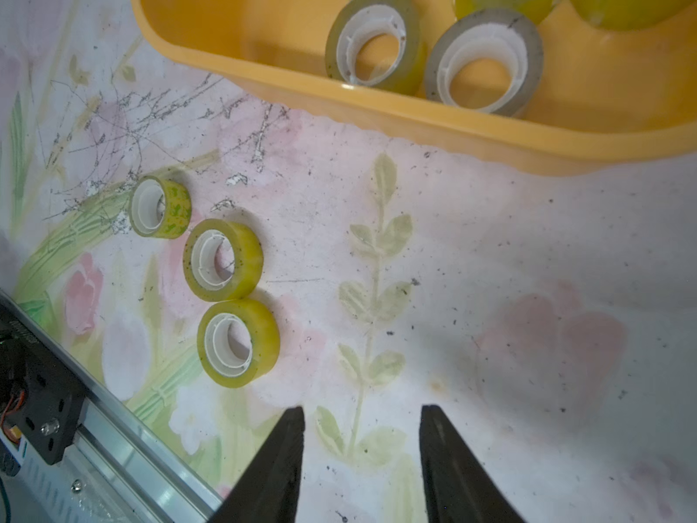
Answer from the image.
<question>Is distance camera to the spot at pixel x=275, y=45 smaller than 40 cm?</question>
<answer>yep</answer>
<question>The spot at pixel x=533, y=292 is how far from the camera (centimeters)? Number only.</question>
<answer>13.1</answer>
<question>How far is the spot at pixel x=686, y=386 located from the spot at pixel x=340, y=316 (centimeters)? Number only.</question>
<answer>14.9</answer>
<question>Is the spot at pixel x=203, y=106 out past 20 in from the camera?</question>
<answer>nope</answer>
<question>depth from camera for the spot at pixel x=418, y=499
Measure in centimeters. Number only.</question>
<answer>15.1</answer>
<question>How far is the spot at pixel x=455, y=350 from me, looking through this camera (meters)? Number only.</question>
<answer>0.144</answer>
